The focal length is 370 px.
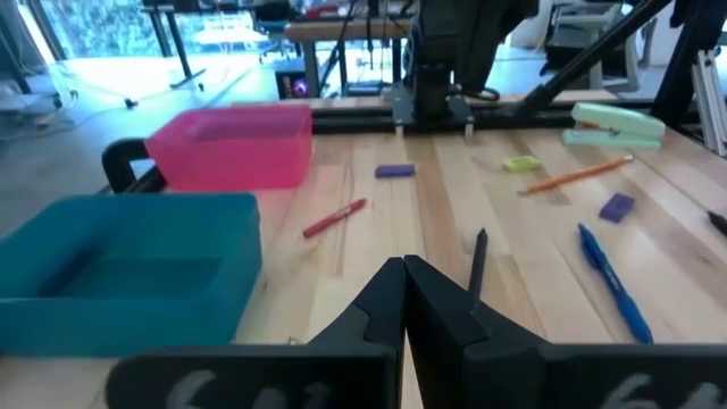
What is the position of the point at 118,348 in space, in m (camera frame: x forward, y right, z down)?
(0.250, -0.170, 0.096)

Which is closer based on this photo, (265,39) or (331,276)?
(331,276)

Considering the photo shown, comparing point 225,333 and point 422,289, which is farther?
point 225,333

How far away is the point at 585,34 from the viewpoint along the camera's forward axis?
2.17 m

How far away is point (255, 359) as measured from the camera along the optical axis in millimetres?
35

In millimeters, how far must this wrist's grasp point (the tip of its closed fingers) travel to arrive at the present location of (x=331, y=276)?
220

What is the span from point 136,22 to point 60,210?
4263 millimetres

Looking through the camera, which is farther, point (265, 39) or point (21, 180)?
point (265, 39)

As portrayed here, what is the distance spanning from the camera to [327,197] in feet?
1.41

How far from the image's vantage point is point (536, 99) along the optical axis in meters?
0.56

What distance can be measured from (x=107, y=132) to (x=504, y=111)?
306.7 cm

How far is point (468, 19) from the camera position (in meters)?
0.27

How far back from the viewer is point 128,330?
236 mm

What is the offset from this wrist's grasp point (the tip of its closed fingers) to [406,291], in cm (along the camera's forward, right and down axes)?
(-2.6, -0.1, 0.0)

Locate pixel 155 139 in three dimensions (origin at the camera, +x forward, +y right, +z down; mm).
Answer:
(434, -252, -82)

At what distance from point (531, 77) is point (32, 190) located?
138.18 inches

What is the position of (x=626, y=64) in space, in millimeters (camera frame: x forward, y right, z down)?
(2091, 1488, -827)

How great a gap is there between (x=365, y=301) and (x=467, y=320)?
2.0cm

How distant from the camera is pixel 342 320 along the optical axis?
0.07 metres

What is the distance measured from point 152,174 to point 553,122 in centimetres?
57.3

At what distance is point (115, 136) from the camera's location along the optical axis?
263.0 centimetres

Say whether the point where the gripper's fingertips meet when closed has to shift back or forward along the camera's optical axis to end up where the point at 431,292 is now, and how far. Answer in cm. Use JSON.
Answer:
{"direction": "back", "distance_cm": 3.0}

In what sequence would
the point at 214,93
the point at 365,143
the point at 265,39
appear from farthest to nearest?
the point at 265,39, the point at 214,93, the point at 365,143

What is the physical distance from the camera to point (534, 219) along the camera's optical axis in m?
0.38

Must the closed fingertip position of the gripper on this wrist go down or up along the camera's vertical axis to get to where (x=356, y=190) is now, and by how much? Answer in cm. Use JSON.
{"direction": "up", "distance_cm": 4.1}

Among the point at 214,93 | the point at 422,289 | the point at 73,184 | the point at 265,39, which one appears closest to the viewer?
the point at 422,289

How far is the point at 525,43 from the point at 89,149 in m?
4.07
